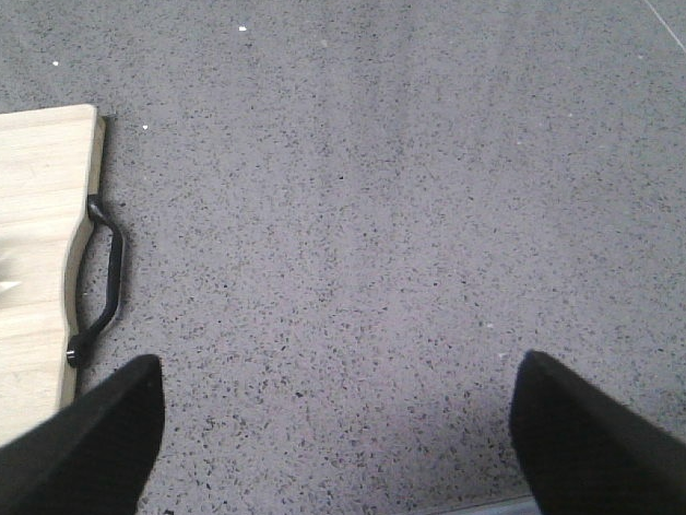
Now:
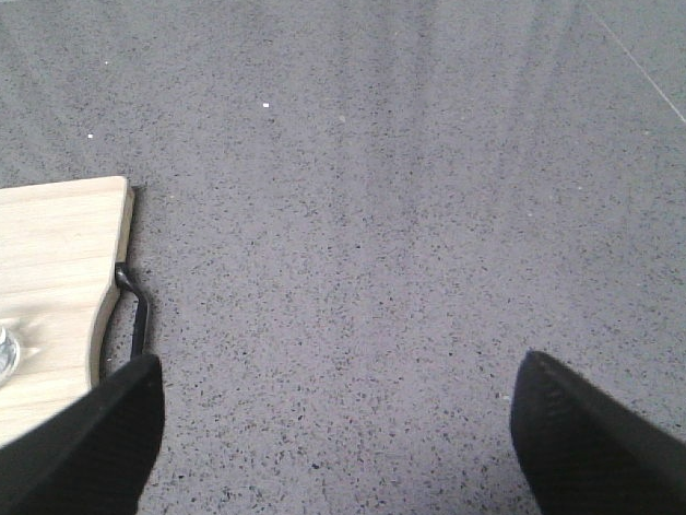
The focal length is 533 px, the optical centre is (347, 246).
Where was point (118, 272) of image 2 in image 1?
[91, 205]
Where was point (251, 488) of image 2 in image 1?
[235, 416]
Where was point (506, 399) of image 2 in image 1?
[490, 327]
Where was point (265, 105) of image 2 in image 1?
[242, 29]
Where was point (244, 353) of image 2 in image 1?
[225, 286]
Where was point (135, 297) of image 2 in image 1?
[110, 231]
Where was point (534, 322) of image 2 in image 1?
[520, 251]
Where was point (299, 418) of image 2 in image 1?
[282, 348]
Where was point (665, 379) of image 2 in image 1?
[650, 306]
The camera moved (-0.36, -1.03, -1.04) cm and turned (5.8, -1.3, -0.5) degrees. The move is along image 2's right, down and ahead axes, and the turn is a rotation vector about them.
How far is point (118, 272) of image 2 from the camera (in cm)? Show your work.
In image 1: (91, 205)
Lens distortion: small
With the camera's turn undone = (91, 205) rotated by (-5.8, 1.3, 0.5) degrees = (107, 257)
Disparity in y = 257 - 272 = -15 px
Pixels from centre = 257 - 246 = 11 px
Depth = (focal length · move down - pixels from centre · move ahead) / disparity = (533 · (-1.03) - 11 · (-1.04)) / (-15) = (-548.99 - (-11.44)) / (-15) = -537.55 / (-15) = 35.8 cm
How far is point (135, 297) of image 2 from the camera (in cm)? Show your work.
In image 1: (110, 231)
Lens distortion: small
With the camera's turn undone = (110, 231) rotated by (-5.8, 1.3, 0.5) degrees = (124, 283)
Disparity in y = 283 - 297 = -14 px
Pixels from centre = 283 - 246 = 37 px
Depth = (focal length · move down - pixels from centre · move ahead) / disparity = (533 · (-1.03) - 37 · (-1.04)) / (-14) = (-548.99 - (-38.48)) / (-14) = -510.51 / (-14) = 36.5 cm
